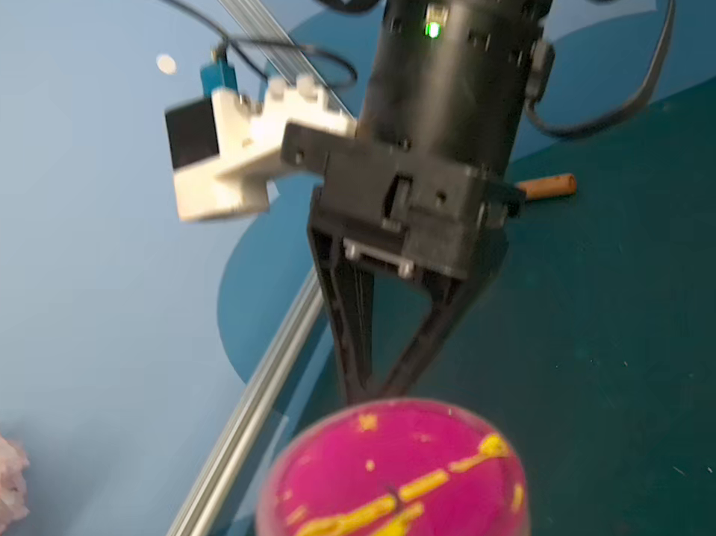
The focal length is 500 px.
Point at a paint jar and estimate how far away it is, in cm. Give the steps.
Location: (394, 531)
Edges: (256, 517), (528, 517)
Apparent size = 528 - 256 = 272 px
Real size: about 3.7 cm
Distance from the camera = focal length * real size / apparent size = 500 * 3.7 / 272 = 6.8 cm
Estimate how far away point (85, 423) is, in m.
0.49
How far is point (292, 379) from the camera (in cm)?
63.4
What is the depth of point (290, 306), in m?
0.68
